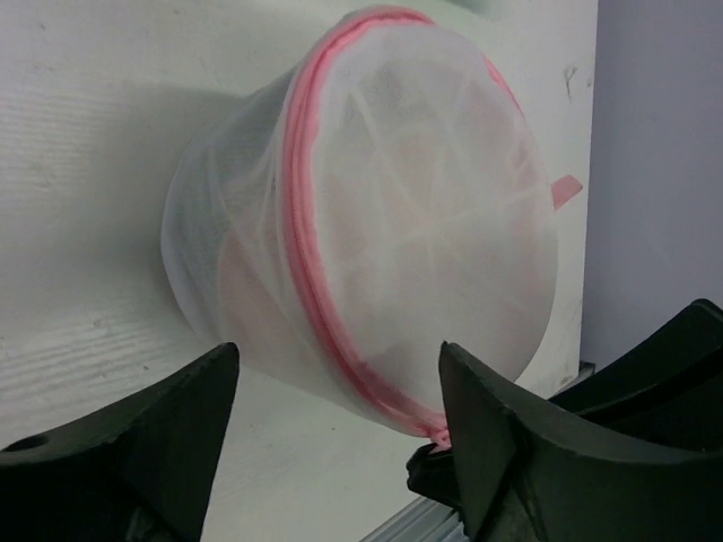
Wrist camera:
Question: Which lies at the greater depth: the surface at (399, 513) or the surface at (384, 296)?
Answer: The surface at (399, 513).

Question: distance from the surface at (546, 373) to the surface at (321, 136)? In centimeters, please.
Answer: 57.4 centimeters.

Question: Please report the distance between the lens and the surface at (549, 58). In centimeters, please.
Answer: 53.2 centimeters.

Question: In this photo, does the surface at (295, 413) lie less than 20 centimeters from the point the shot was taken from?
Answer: No.

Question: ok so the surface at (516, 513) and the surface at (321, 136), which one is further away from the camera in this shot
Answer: The surface at (321, 136).

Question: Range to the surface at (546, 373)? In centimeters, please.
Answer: 61.3 centimeters.

